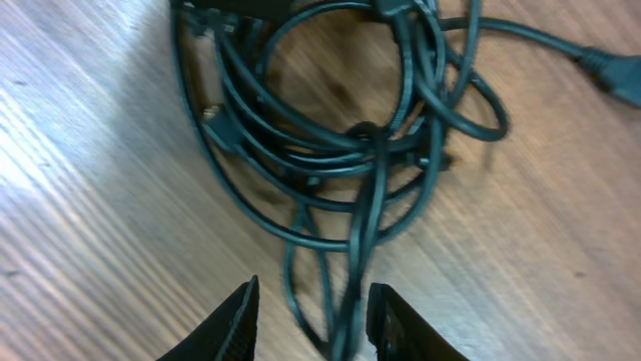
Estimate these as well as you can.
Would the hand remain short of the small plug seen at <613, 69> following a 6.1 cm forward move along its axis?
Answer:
yep
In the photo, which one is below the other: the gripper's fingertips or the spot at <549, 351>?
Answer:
the spot at <549, 351>
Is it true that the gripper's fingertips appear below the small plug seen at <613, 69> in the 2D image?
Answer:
yep
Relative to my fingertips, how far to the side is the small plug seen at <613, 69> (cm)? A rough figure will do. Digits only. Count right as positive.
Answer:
+15
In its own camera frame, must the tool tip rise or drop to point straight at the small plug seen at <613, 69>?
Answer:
up
